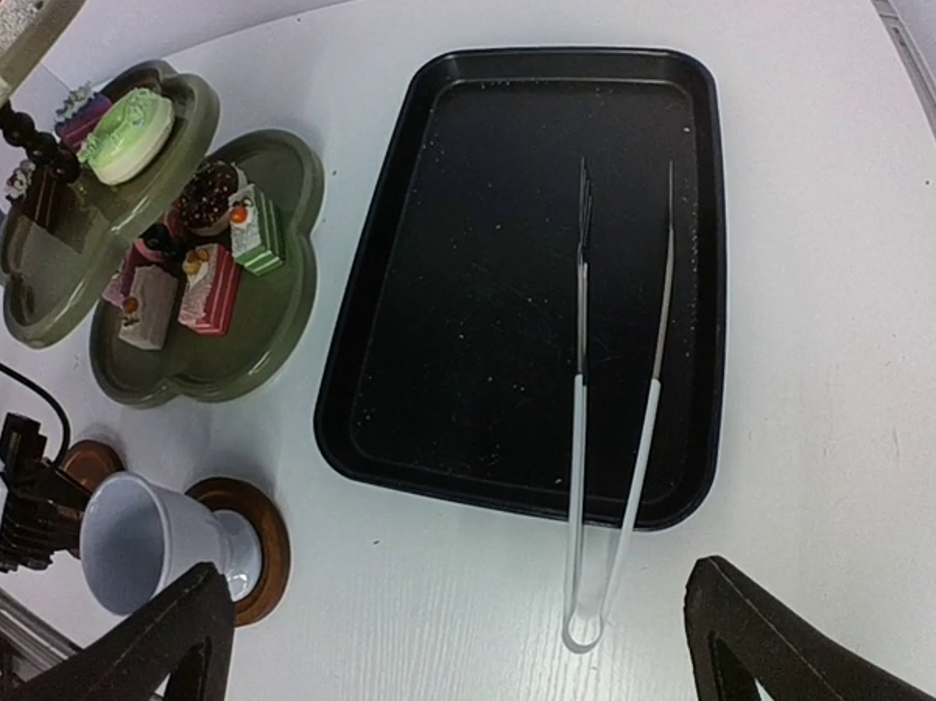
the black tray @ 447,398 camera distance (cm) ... 33.5
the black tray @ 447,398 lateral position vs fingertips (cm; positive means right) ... -0.6
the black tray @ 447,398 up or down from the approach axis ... down
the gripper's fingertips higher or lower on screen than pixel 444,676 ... higher
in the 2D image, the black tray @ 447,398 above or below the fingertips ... above
